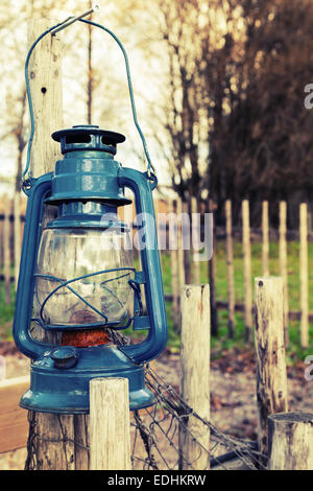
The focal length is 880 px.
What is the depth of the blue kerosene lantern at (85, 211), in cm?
76.7
